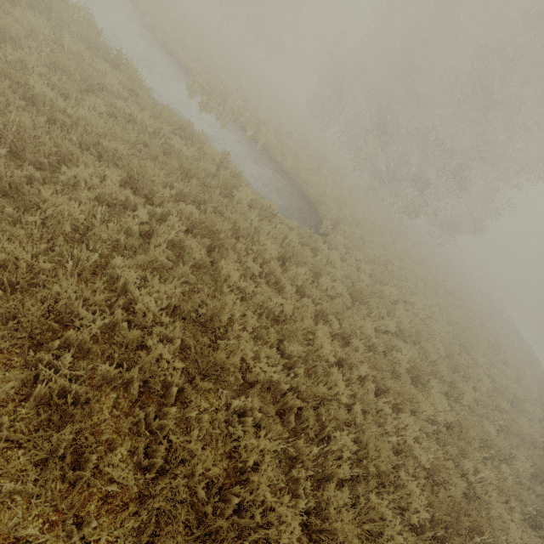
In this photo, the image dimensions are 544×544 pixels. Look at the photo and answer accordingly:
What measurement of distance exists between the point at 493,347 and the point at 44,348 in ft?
64.4

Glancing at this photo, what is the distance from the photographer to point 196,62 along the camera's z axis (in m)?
15.0

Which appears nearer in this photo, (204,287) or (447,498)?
(204,287)

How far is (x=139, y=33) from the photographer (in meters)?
13.1

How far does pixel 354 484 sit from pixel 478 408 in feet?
22.6

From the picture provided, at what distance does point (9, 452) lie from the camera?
7.79ft

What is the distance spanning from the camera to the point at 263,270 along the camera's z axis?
20.8ft

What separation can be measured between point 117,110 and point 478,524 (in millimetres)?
11394

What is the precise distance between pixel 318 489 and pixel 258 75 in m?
34.3

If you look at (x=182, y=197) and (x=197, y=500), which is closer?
(x=197, y=500)

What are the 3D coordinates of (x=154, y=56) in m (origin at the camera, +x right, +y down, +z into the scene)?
(-5.32, -9.73, 12.28)

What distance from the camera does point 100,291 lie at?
376 cm

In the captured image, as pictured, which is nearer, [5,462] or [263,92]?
[5,462]

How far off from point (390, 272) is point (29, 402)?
40.9 ft

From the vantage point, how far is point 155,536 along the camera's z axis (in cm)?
261

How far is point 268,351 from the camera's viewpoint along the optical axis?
432 cm

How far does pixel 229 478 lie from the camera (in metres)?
3.32

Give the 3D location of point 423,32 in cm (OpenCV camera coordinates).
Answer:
(1025, -1616, 1838)

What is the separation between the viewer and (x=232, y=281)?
4812 millimetres

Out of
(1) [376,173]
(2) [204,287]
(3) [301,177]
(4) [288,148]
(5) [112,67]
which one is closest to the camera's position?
(2) [204,287]

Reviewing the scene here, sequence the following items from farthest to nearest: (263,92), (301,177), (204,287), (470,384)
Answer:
1. (263,92)
2. (301,177)
3. (470,384)
4. (204,287)

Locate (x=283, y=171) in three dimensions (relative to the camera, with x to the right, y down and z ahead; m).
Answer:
(0.56, -4.95, 13.38)
